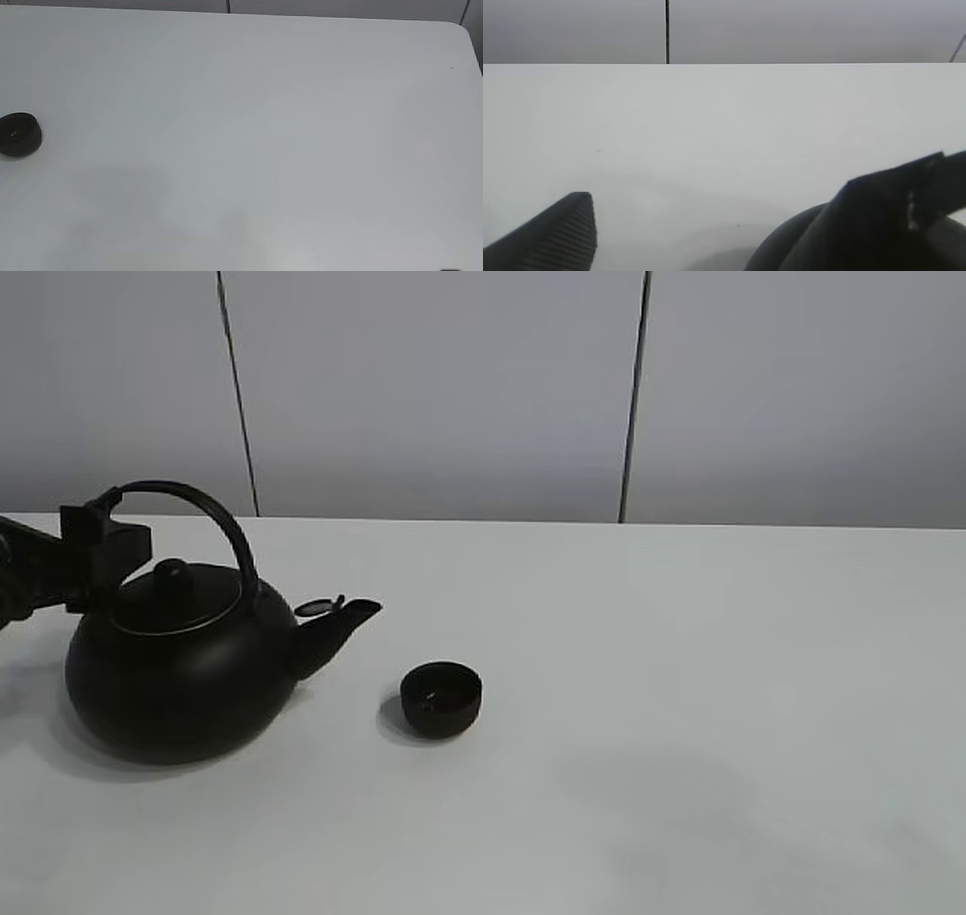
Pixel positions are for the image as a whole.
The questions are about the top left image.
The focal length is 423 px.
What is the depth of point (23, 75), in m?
0.59
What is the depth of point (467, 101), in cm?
61.5
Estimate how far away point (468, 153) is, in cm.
55.0
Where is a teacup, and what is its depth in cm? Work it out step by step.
Position in the image: (17, 135)
Edges: (19, 112), (19, 158)
Apparent size = 158 - 112 = 46 px
True size ~ 5.7 cm
Distance = focal length * true size / apparent size = 423 * 5.7 / 46 = 52.4 cm
